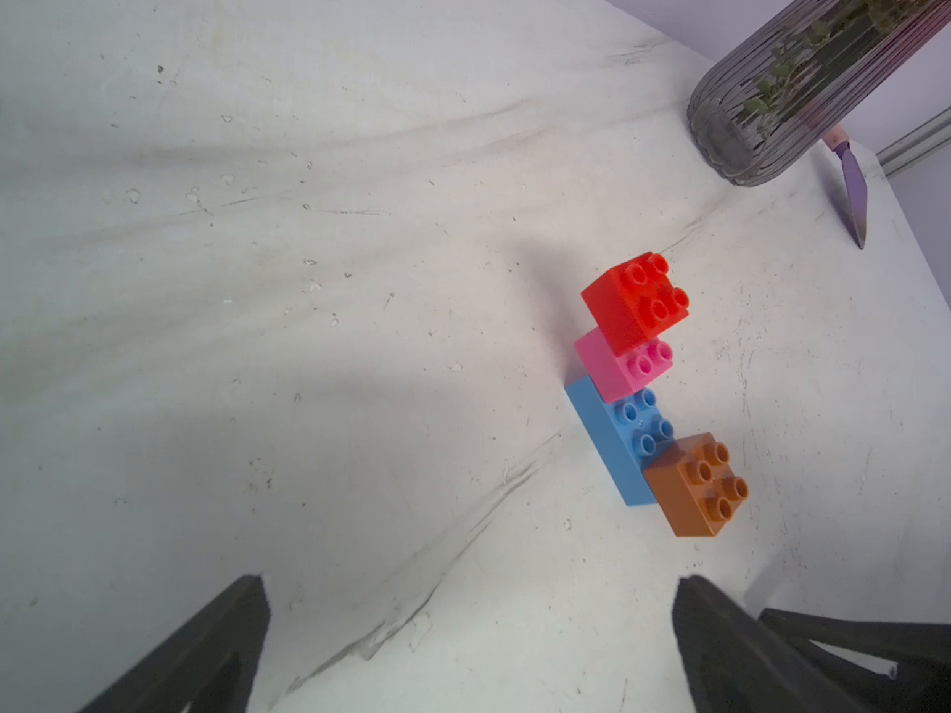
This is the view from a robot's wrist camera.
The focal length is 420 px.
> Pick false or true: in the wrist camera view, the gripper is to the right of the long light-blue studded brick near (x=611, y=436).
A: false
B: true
A: false
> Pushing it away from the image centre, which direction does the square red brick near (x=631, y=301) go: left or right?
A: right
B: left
A: right
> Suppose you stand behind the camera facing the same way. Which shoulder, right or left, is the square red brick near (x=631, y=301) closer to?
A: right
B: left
A: right
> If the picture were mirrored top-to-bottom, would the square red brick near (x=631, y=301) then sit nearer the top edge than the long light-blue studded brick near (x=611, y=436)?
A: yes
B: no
B: no
